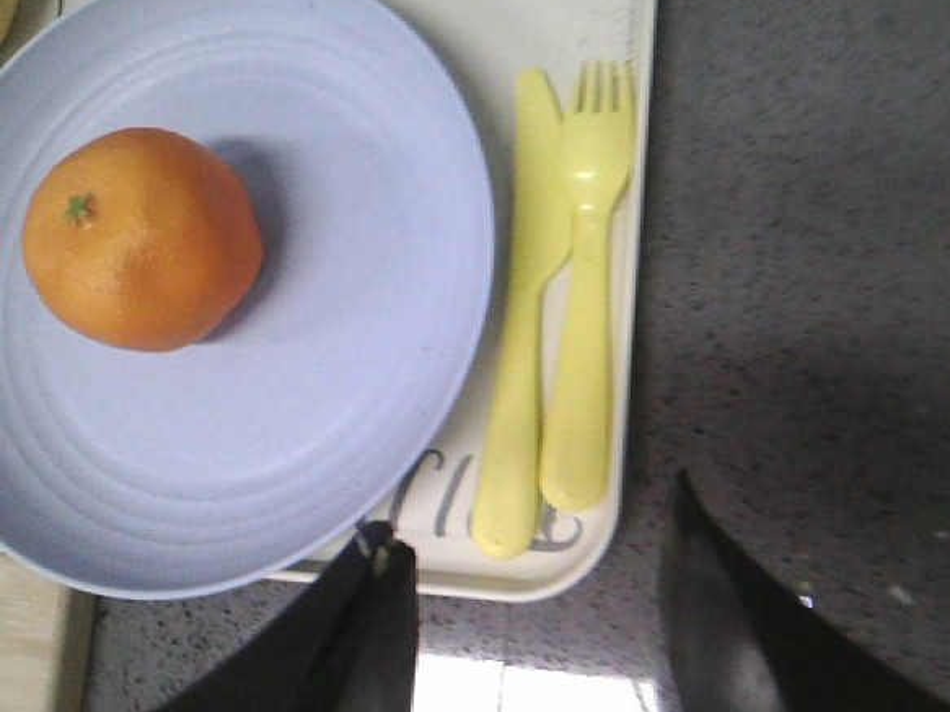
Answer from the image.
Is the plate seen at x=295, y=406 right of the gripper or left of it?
left

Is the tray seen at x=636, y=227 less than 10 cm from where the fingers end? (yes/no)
No.

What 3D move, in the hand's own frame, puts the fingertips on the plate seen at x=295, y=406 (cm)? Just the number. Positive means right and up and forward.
[-8.4, -4.9, +16.8]

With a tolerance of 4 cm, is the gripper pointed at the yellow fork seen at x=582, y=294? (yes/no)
Yes.

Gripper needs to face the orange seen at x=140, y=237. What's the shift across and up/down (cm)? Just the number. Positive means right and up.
[-11.7, +1.9]

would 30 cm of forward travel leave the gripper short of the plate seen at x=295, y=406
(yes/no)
No.

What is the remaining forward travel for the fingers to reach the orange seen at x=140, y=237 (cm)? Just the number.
14.1

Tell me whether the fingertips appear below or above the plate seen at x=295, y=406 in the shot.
Below.

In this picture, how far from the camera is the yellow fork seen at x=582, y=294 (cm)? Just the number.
27.2

